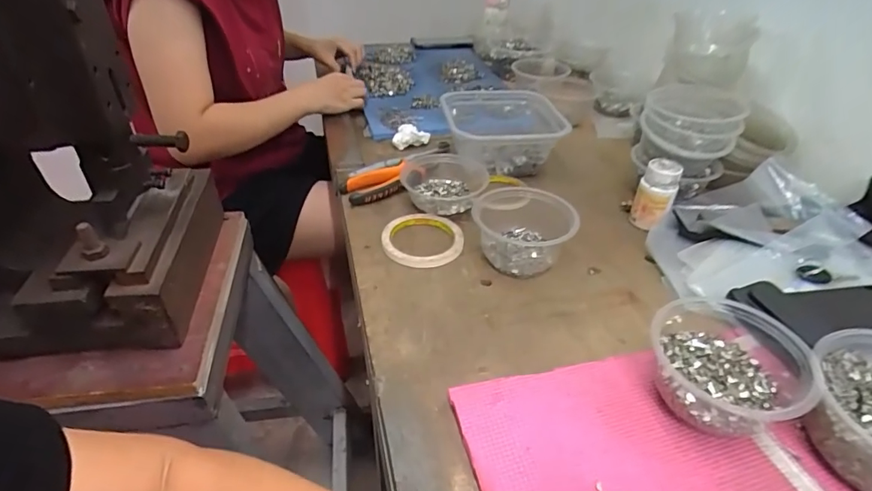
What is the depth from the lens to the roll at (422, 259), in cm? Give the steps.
Edges: (381, 240), (464, 240)
True size across the line of sight ≈ 10.1 cm
Size in pixels = 464 − 381 = 83 px
Focal length ≈ 480 px
Distance from the camera = focal length × true size ÷ size in pixels = 480 × 10.1 ÷ 83 = 58.4 cm
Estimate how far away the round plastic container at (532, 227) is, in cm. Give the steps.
Edges: (472, 218), (580, 218)
True size across the line of sight ≈ 12.6 cm
Size in pixels = 580 − 472 = 108 px
Distance from the camera = focal length × true size ÷ size in pixels = 480 × 12.6 ÷ 108 = 56.0 cm
